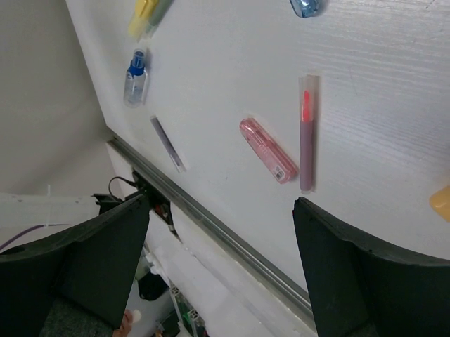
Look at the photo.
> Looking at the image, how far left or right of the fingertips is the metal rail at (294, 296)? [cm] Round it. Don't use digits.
Right by ten centimetres.
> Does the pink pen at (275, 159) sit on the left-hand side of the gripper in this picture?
No.
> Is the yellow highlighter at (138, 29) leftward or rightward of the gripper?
Left.
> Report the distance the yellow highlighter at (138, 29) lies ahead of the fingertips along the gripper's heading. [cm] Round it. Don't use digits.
Thirty-four centimetres.
